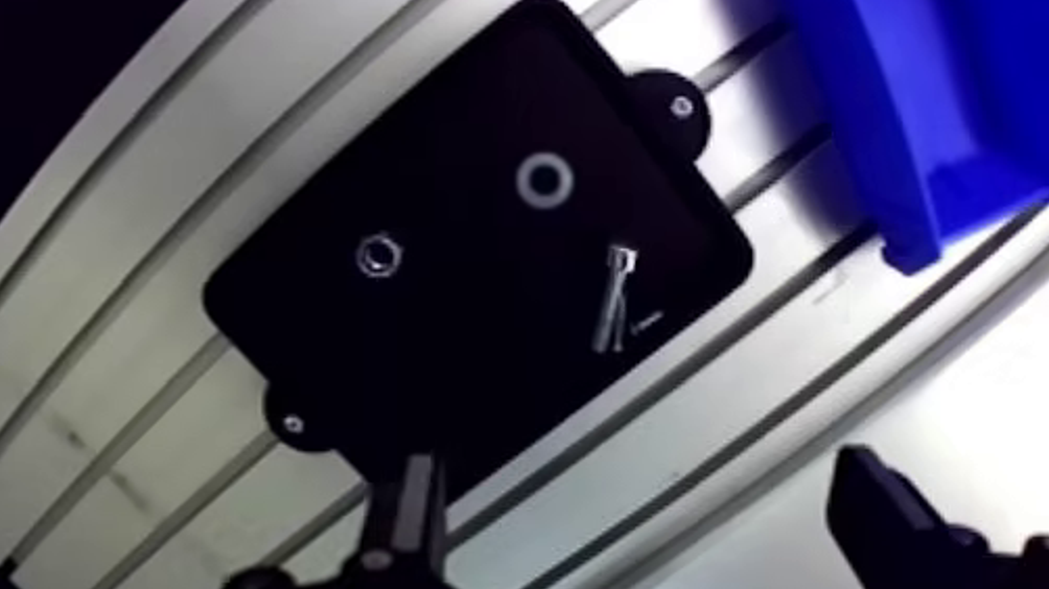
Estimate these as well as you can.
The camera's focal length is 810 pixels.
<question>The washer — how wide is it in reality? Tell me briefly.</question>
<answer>About 2.3 centimetres, judging by the image.</answer>
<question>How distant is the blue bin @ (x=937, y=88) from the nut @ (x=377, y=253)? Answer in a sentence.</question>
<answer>The distance is about 26.6 centimetres.</answer>
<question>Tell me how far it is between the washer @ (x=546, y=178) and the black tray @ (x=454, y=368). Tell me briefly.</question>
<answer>About 9.2 centimetres apart.</answer>
